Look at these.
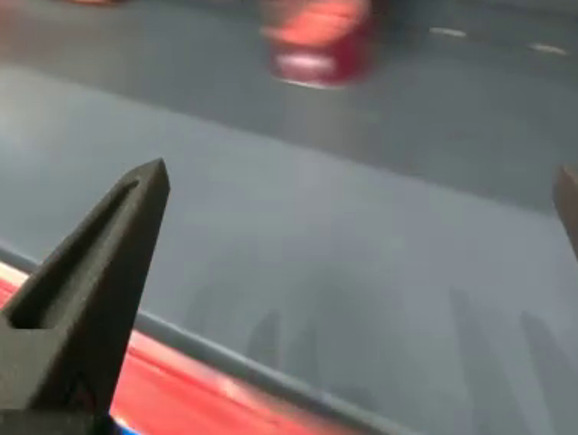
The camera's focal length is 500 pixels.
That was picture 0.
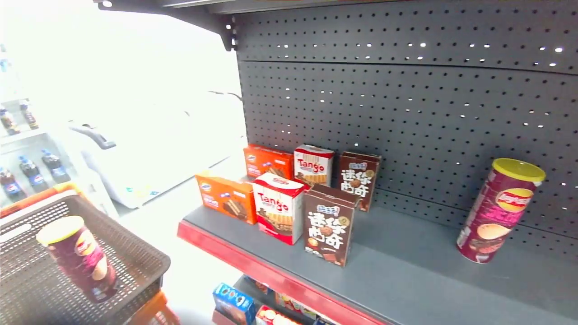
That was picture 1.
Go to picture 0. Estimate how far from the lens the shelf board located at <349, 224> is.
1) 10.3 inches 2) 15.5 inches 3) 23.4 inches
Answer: 1
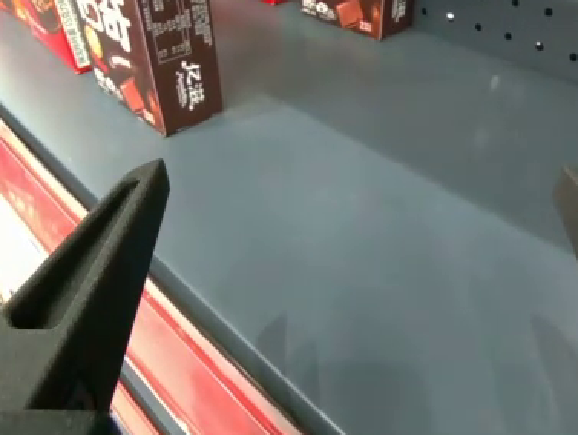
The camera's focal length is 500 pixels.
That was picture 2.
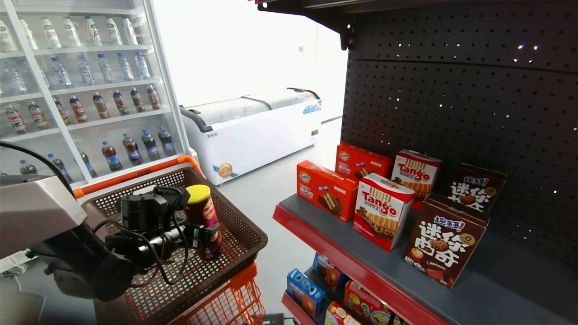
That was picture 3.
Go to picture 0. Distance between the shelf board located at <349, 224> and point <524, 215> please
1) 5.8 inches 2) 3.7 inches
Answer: 2
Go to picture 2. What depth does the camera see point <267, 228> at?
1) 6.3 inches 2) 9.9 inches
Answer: 2
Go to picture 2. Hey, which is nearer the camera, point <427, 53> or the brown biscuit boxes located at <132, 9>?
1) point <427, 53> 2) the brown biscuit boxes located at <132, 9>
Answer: 2
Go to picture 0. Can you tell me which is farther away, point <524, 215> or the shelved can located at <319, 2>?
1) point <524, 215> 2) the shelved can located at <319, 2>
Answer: 2
